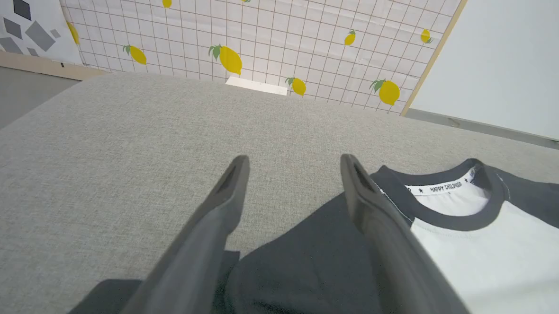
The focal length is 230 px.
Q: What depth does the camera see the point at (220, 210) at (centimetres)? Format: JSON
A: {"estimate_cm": 7.9}
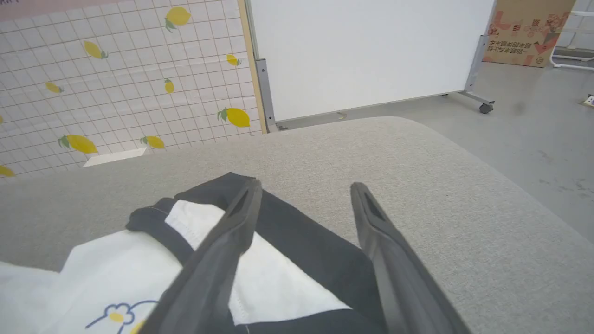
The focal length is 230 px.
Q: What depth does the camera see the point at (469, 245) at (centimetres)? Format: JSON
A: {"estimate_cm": 22.2}
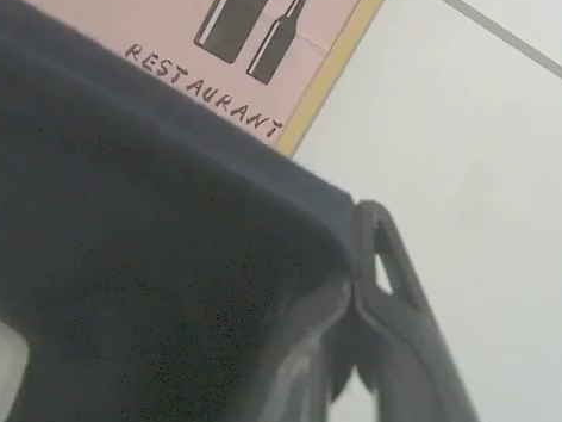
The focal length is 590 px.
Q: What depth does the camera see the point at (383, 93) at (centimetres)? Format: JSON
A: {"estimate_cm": 75.4}
